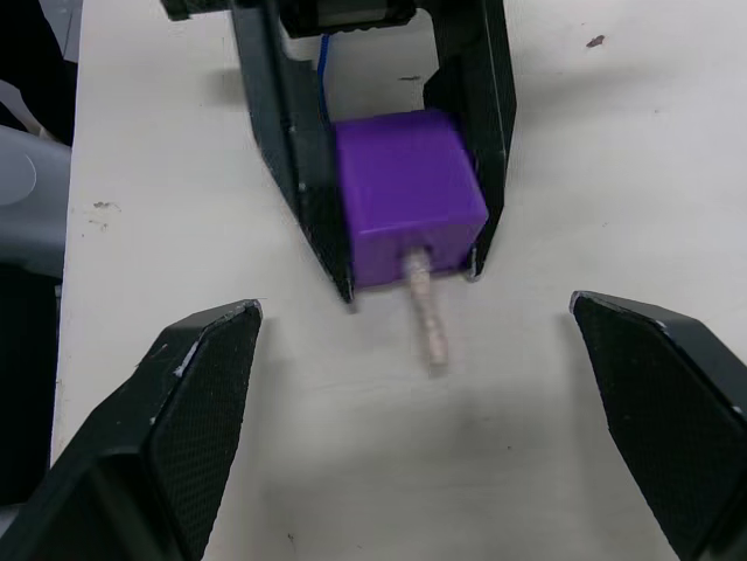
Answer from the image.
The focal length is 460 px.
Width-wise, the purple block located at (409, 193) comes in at 2.9 cm.
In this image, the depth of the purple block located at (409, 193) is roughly 9.7 cm.
